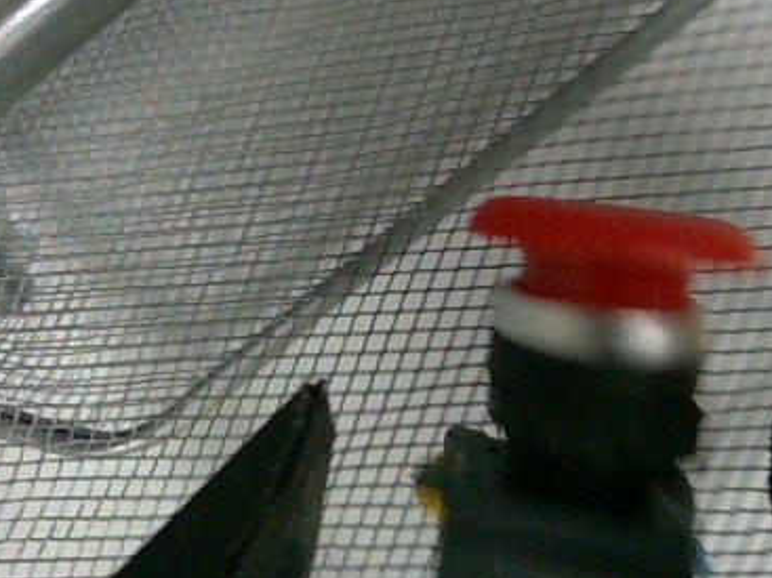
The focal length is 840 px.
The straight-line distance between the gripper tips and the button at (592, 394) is 0.007 m.
